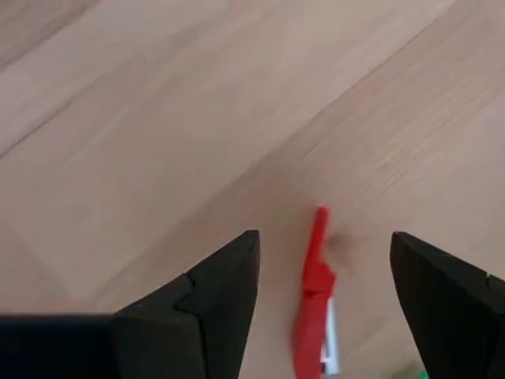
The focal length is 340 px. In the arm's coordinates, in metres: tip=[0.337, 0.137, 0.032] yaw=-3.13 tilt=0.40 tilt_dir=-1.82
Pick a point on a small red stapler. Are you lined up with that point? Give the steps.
Small red stapler: pixel (314, 298)
Where the gripper would land: (310, 234)
Gap right in the picture ≈ 0.001 m
Gap up in the picture ≈ -0.026 m
Picture right, in the arm's axes = (cos(yaw), sin(yaw)) = (cos(-3.13), sin(-3.13)) = (-1.000, -0.012)
Picture up, in the arm's axes = (-sin(yaw), cos(yaw)) = (0.012, -1.000)
Move = gap right × picture right + gap up × picture up = 0.001 × (-1.000, -0.012) + (-0.026) × (0.012, -1.000) = (-0.001, 0.026) m
New position = tip + move = (0.337, 0.137) + (-0.001, 0.026) = (0.336, 0.163) m
Distance to move = √((-0.001)² + 0.026²) = 0.026 m
Lined up (within 0.02 m)? 0.026 ≥ 0.02, so no
